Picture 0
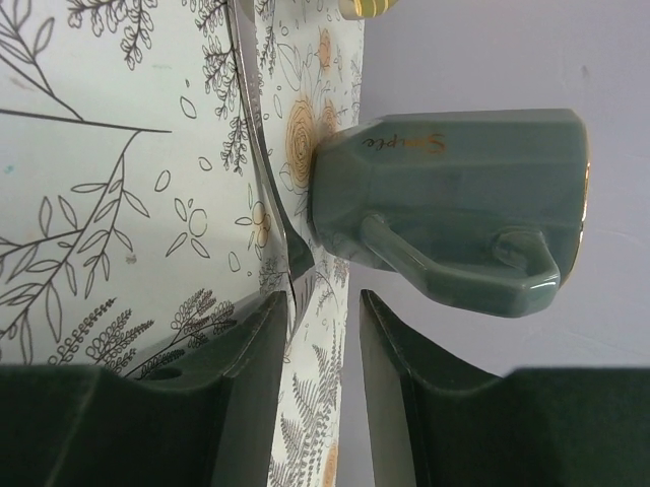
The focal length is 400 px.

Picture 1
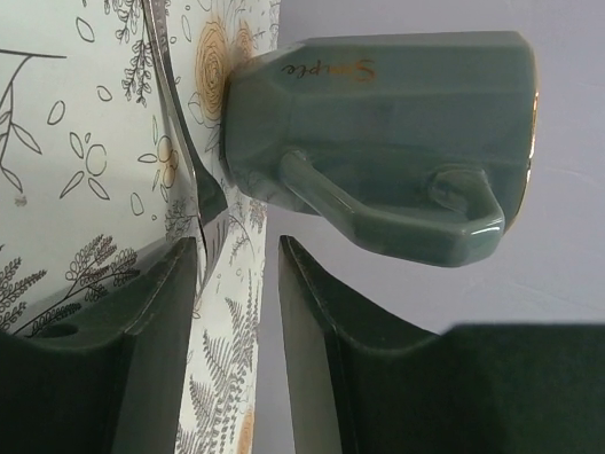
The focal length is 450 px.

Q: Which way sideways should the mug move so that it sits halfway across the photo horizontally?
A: Left.
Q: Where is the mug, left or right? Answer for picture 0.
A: Right.
